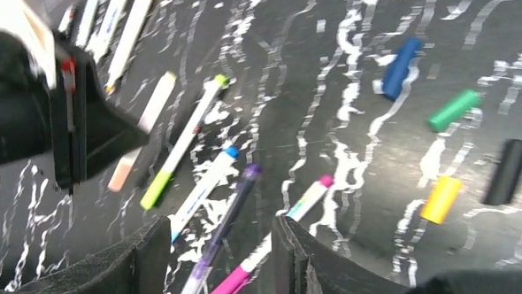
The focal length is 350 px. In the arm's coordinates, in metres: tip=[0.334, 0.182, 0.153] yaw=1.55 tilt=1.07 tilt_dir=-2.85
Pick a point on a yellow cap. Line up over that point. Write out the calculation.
Yellow cap: at (446, 189)
Where the gripper would land: (310, 221)
Offset right in the image ≈ 0.093 m
Offset up in the image ≈ 0.020 m
Image right, in the arm's axes = (cos(yaw), sin(yaw)) = (cos(1.55), sin(1.55)) = (0.021, 1.000)
Image up, in the arm's axes = (-sin(yaw), cos(yaw)) = (-1.000, 0.021)
Move = offset right * image right + offset up * image up = 0.093 * (0.021, 1.000) + 0.020 * (-1.000, 0.021) = (-0.018, 0.093) m
New position = tip + move = (0.334, 0.182) + (-0.018, 0.093) = (0.316, 0.275) m
Length of the move = sqrt((-0.018)^2 + 0.093^2) = 0.095 m
Lined up already (within 0.02 m)? 0.095 >= 0.02, so no
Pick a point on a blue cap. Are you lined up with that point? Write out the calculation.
Blue cap: at (232, 151)
Where the gripper would land: (310, 221)
Offset right in the image ≈ -0.063 m
Offset up in the image ≈ 0.059 m
Image right, in the arm's axes = (cos(yaw), sin(yaw)) = (cos(1.55), sin(1.55)) = (0.021, 1.000)
Image up, in the arm's axes = (-sin(yaw), cos(yaw)) = (-1.000, 0.021)
Move = offset right * image right + offset up * image up = -0.063 * (0.021, 1.000) + 0.059 * (-1.000, 0.021) = (-0.060, -0.062) m
New position = tip + move = (0.334, 0.182) + (-0.060, -0.062) = (0.274, 0.120) m
Length of the move = sqrt((-0.060)^2 + (-0.062)^2) = 0.086 m
Lined up (within 0.02 m)? 0.086 >= 0.02, so no
